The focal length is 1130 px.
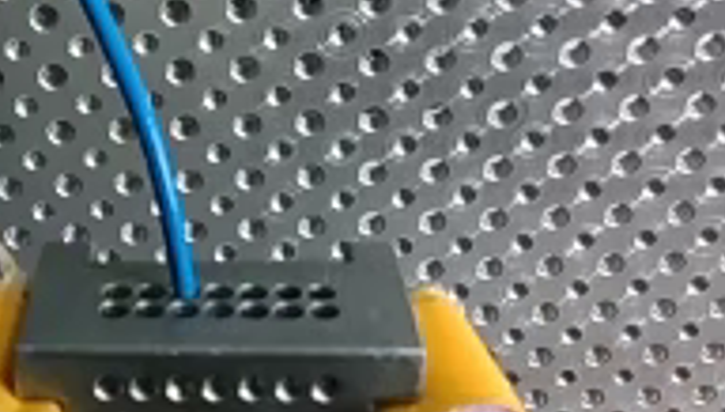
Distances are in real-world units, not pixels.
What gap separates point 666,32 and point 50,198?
0.199 meters

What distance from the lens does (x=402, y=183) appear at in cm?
37.7

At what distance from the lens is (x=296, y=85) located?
352 millimetres

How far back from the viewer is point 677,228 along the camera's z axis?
396 mm

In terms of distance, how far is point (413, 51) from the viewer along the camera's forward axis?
351 millimetres

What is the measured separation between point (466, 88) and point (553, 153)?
3.7 centimetres

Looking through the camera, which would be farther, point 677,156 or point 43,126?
point 677,156

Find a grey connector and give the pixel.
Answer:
(213, 326)

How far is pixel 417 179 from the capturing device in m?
0.376

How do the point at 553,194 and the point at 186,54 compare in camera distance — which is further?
the point at 553,194

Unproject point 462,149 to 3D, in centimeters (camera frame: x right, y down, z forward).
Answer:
(3.2, -1.8, 37.2)

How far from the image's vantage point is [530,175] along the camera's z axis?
1.245 ft

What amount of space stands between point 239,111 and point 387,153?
1.96 inches

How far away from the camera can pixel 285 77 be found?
0.351 meters

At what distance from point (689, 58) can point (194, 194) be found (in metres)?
0.159

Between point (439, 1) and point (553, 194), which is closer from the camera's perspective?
point (439, 1)

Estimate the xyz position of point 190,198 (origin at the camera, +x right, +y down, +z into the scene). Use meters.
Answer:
(-0.056, -0.002, 0.372)

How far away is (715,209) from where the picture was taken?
39.3cm
